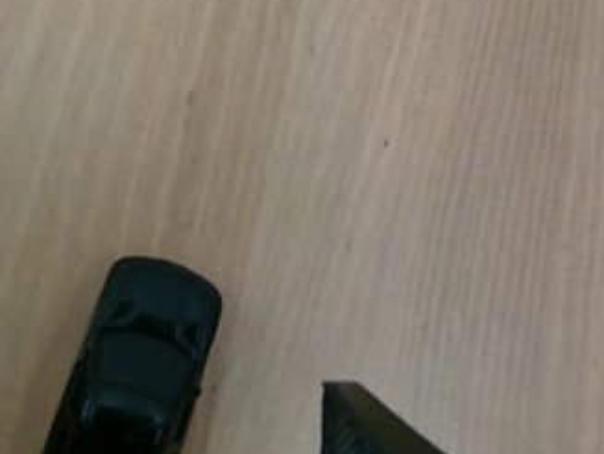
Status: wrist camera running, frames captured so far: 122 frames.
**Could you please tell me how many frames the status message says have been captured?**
122 frames

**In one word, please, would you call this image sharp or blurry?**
Blurry

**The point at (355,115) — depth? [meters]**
approximately 0.193 metres

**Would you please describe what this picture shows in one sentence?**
A black toy car sits at the lower left of a light wood-grain surface, with a dark ridged gripper tip at the bottom edge.

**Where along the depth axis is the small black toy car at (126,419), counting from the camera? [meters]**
approximately 0.142 metres

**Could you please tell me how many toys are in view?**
There is one toy in view.

